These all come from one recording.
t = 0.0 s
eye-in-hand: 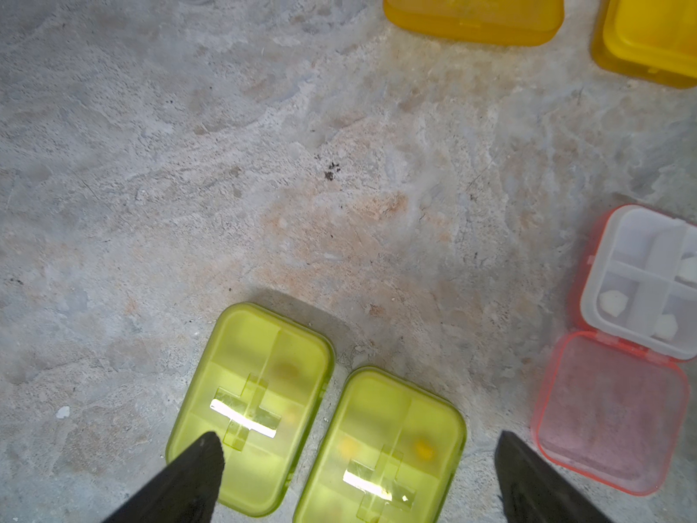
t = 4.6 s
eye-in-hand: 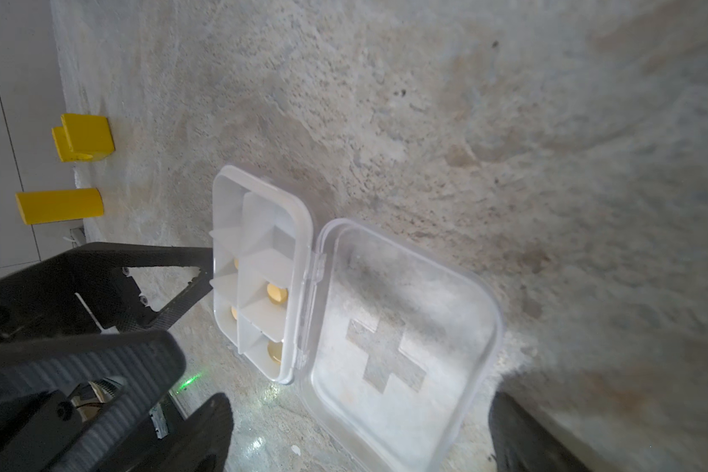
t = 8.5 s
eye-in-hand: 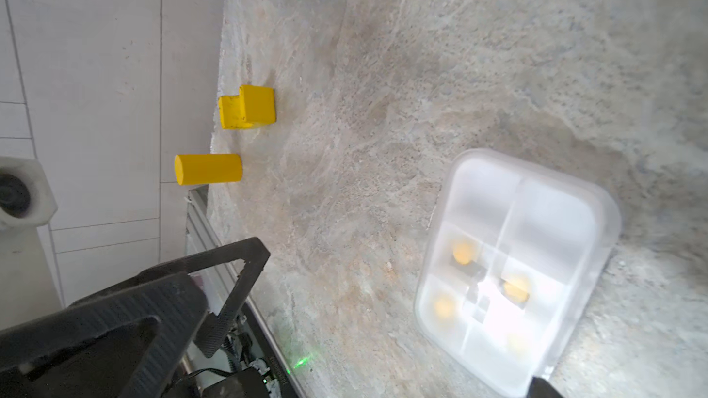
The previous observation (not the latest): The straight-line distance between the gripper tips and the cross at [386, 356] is 3.0 centimetres.
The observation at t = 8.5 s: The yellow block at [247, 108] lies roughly 26.6 centimetres from the fingertips.
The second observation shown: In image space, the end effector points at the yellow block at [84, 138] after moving up.
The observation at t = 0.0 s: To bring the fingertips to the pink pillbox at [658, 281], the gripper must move 16.4 centimetres to the right, 1.5 centimetres up and 8.0 centimetres forward.
